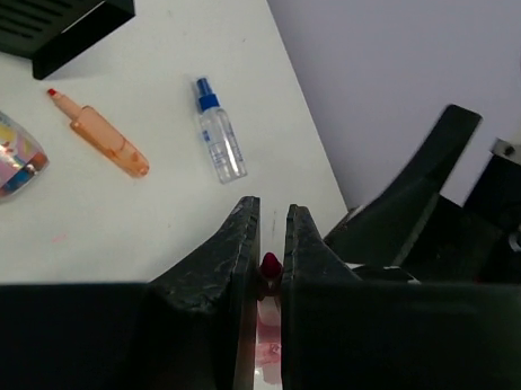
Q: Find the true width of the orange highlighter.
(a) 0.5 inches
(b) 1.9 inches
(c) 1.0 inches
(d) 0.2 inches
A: c
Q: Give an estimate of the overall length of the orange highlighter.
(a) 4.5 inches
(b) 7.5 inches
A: a
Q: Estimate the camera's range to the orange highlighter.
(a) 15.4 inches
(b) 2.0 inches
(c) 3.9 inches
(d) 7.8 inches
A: a
